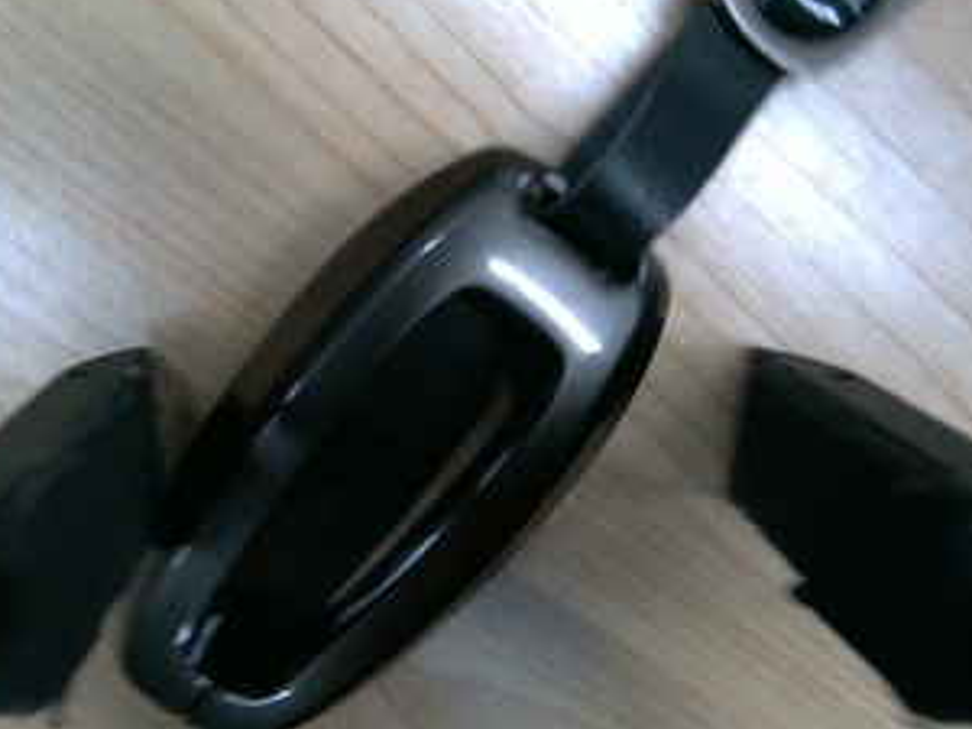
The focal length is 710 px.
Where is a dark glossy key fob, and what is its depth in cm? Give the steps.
Pixel: (429, 393)
Edge pixels: (255, 353), (496, 560)
Size in pixels = √((496 - 255)² + (560 - 353)²) = 318 px
Actual size ≈ 3.5 cm
Depth = focal length × actual size / size in pixels = 710 × 3.5 / 318 = 7.8 cm
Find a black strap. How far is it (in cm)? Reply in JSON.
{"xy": [649, 153], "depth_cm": 7.4}
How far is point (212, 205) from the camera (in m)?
0.093
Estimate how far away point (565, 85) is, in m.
0.088
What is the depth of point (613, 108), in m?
0.087
